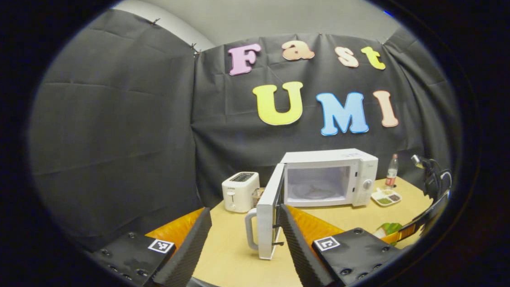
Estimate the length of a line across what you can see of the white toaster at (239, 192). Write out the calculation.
Actual size: about 14.0 cm
Endpoints: (222, 192), (252, 192)
Size in the image = 252 - 222 = 30 px
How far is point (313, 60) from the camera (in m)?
0.836
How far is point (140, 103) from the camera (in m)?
0.673
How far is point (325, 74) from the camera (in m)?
0.816
